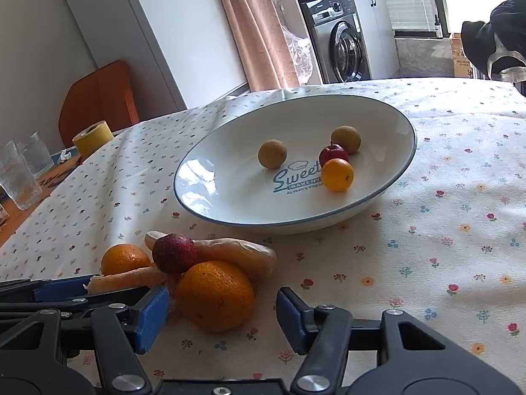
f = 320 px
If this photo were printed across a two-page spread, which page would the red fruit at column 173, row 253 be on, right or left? left
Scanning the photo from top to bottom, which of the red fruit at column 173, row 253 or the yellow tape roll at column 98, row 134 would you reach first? the yellow tape roll
